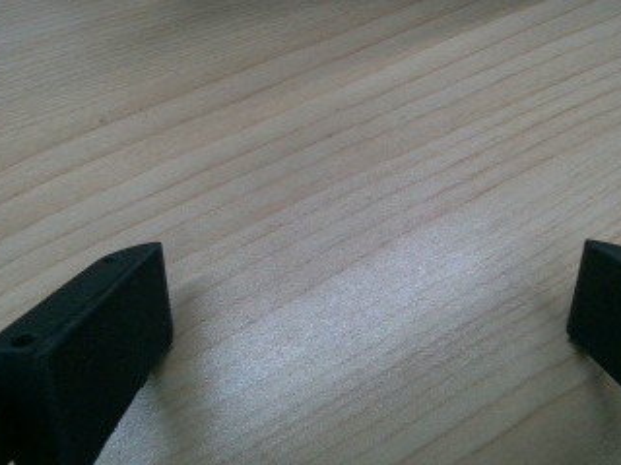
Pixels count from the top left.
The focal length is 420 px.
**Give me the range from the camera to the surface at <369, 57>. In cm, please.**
14.5 cm

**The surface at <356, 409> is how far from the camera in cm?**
10.0 cm

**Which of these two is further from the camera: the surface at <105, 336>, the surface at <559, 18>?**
the surface at <559, 18>

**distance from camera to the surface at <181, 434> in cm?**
9.8 cm

